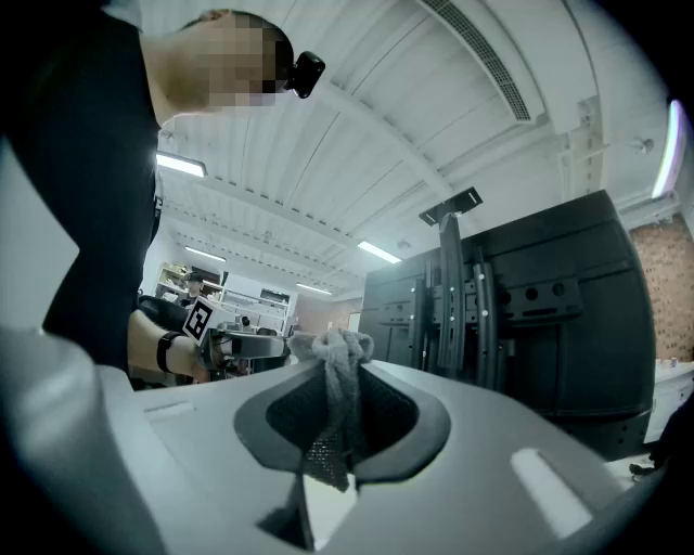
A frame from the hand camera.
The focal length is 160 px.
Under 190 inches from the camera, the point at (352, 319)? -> yes
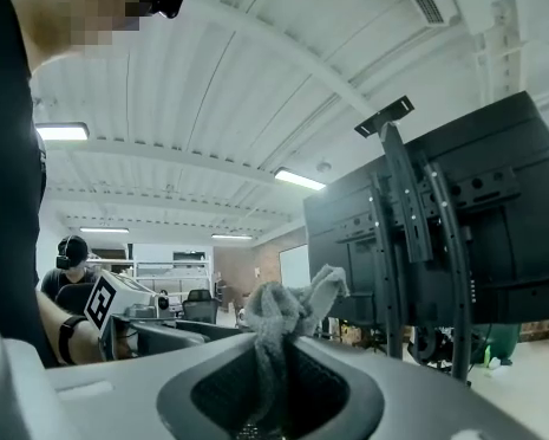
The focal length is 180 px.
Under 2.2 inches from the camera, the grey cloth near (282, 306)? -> no
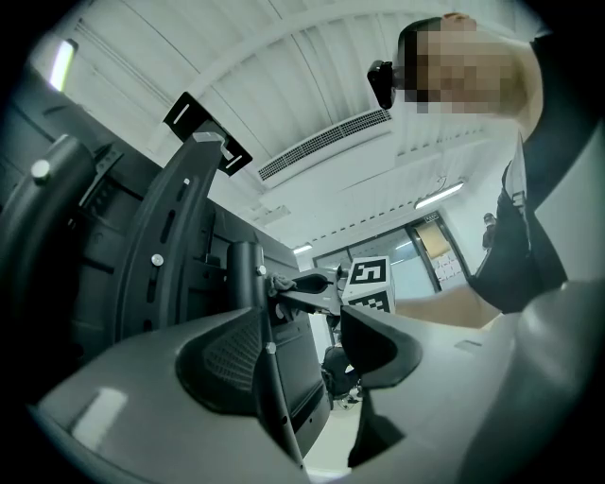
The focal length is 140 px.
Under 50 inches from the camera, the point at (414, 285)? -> no
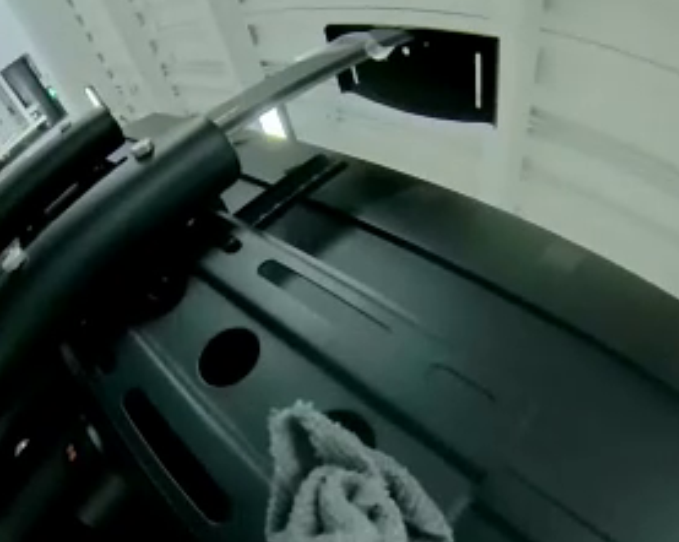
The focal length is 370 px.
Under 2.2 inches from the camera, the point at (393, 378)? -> no
